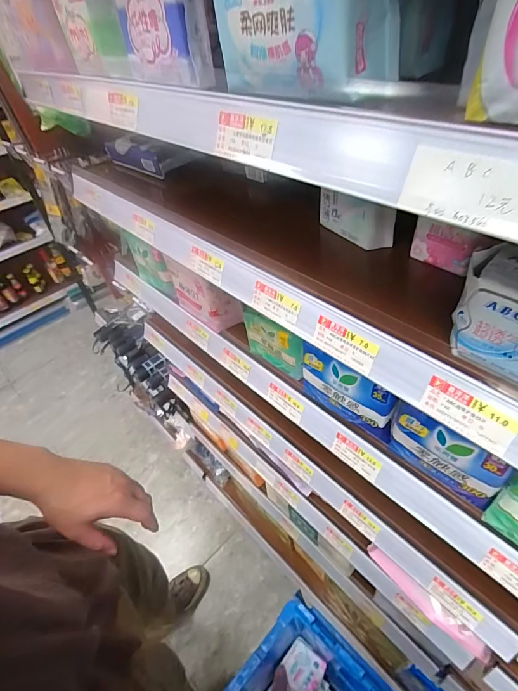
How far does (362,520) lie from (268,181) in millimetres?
524

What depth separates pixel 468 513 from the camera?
1.088ft

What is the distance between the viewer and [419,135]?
0.558 ft

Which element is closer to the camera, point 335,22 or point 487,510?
point 335,22

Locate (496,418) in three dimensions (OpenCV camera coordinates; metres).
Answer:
(0.162, 0.050, 0.226)

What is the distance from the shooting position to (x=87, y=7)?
366mm

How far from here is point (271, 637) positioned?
0.556 meters

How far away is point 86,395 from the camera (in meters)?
2.346

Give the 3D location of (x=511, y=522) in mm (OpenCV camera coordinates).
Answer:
(227, 158, 295)

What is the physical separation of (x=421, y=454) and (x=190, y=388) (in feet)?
2.514

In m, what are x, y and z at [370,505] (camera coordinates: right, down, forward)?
(0.169, 0.239, 0.513)

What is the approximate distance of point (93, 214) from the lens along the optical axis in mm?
1304

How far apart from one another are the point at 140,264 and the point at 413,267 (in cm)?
51.8

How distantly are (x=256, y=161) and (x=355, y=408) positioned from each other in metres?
0.266

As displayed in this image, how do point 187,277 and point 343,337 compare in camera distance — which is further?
point 187,277

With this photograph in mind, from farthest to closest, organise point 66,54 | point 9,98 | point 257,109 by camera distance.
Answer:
point 9,98, point 66,54, point 257,109

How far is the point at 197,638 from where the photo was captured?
1.279 metres

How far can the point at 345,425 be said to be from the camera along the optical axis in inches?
16.49

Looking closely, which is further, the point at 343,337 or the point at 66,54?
the point at 66,54

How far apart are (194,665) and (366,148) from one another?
160.1 centimetres

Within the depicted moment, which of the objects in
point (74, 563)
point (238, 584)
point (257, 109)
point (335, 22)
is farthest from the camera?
point (238, 584)

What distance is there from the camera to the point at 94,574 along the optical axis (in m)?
0.555

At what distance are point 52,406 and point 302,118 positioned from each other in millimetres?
2561
